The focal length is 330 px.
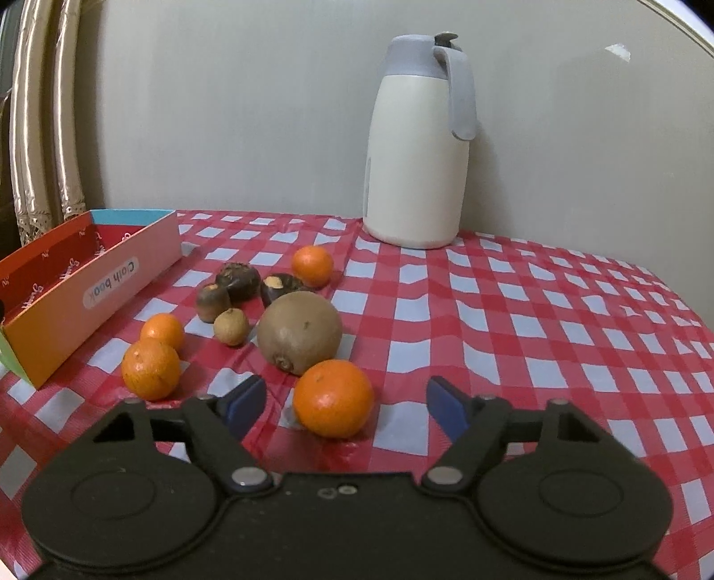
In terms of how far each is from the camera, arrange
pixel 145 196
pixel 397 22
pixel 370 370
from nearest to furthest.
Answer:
1. pixel 370 370
2. pixel 397 22
3. pixel 145 196

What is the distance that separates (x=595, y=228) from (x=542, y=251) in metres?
0.15

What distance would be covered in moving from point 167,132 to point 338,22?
368 mm

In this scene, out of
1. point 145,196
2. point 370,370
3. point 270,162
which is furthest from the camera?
point 145,196

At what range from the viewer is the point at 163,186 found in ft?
1.84

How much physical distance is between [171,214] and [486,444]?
0.36m

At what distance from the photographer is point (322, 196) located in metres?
0.53

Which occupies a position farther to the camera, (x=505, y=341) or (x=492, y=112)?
(x=492, y=112)

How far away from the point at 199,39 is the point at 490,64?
48.7cm

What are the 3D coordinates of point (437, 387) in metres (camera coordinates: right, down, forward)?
(0.034, 0.033, 0.121)

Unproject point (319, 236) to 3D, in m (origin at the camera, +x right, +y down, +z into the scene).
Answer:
(-0.035, -0.082, 0.408)

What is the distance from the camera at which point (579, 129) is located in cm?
38.0

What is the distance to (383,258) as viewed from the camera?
0.37 m

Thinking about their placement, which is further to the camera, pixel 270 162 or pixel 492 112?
pixel 270 162

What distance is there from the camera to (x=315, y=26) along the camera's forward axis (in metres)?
0.38

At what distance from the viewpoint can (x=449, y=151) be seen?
13.38 inches

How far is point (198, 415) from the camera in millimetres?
80

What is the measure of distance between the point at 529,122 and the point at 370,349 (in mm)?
436

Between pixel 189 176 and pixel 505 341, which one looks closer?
pixel 505 341

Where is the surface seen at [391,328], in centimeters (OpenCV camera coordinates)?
(3.4, 2.0, 26.0)

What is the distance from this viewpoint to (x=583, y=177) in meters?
0.42

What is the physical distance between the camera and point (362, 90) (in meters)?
0.43

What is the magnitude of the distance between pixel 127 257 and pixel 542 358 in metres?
0.37
